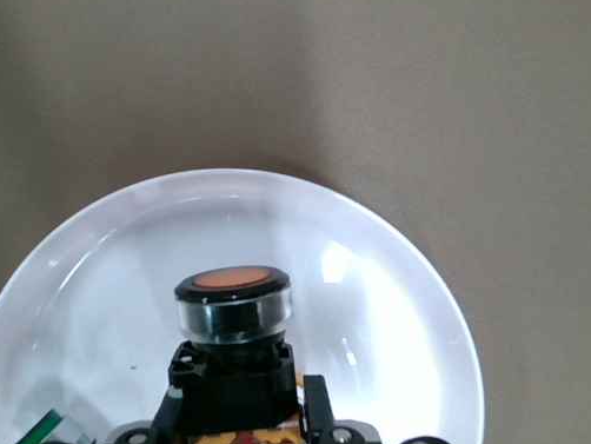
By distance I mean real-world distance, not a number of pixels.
- How far is it from point [51, 98] over to point [391, 320]? Round it.
- ~15 cm
- What's the camera depth reading for point [51, 98]? Round it.
- ~16 cm
- Measure how far point [542, 203] and point [436, 181] are from each other. Round it.
- ~4 cm
- What's the distance from my viewpoint to point [436, 181]? Round it.
- ~18 cm
- What's the camera depth reading for point [167, 299]? Round it.
- ~17 cm
- From the camera's point of view, is point [391, 320] more than 40 cm away? Reply YES or NO.
- NO
